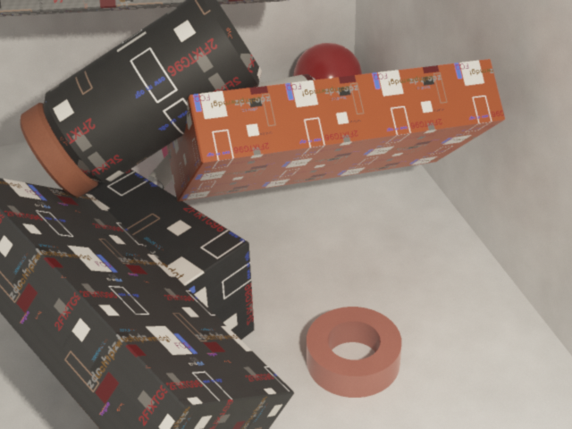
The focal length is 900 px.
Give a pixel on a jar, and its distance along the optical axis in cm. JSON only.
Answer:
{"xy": [136, 96], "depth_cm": 47.7}

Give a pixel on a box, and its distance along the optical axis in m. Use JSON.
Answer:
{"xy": [104, 310], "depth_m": 0.406}

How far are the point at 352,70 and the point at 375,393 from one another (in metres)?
0.305

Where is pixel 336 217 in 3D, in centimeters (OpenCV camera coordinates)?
(3.7, 0.2, 66.8)

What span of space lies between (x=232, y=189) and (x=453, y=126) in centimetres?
14.1

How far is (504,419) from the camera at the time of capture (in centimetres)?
52.1

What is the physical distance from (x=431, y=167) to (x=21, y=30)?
33.3 centimetres

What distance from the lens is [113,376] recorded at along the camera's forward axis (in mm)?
391

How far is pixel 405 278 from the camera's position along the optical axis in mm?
615

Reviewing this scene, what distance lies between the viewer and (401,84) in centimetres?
50.9

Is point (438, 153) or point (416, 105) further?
point (438, 153)

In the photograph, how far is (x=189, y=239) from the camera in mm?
535

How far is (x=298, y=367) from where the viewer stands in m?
0.555

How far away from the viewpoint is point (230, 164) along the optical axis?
1.599 feet

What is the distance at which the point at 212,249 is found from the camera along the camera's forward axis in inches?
20.76

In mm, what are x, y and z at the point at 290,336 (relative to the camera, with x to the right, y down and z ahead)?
(3, 78, 575)

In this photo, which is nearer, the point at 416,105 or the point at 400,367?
the point at 416,105

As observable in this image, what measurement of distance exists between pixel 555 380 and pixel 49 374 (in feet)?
1.008
